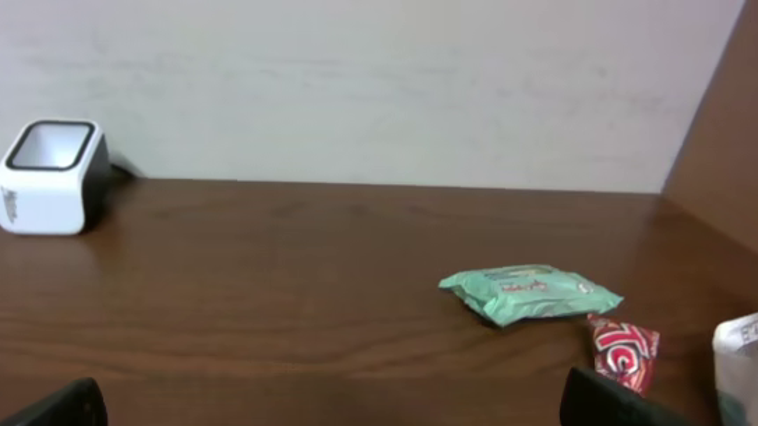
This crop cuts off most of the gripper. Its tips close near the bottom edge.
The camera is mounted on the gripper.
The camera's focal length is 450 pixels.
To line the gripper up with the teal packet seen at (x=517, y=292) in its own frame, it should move 6.1 inches to the right and 4.4 inches down.
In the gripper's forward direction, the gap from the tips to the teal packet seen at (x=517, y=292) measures 9.7 inches.
